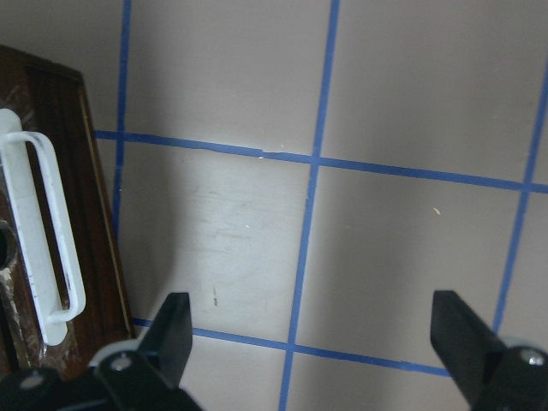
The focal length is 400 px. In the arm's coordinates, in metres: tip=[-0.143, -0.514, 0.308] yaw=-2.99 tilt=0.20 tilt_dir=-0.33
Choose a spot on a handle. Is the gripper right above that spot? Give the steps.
Handle: at (18, 175)
Where the gripper would land: (345, 206)
Offset right in the image ≈ -0.252 m
Offset up in the image ≈ 0.048 m
Image right, in the arm's axes = (cos(yaw), sin(yaw)) = (cos(-2.99), sin(-2.99)) = (-0.989, -0.151)
Image up, in the arm's axes = (-sin(yaw), cos(yaw)) = (0.151, -0.989)
Move = offset right × image right + offset up × image up = -0.252 × (-0.989, -0.151) + 0.048 × (0.151, -0.989) = (0.256, -0.009) m
New position = tip + move = (-0.143, -0.514) + (0.256, -0.009) = (0.113, -0.523) m
Length of the move = √(0.256² + (-0.009)²) = 0.256 m
Lined up (within 0.02 m)? 0.256 ≥ 0.02, so no
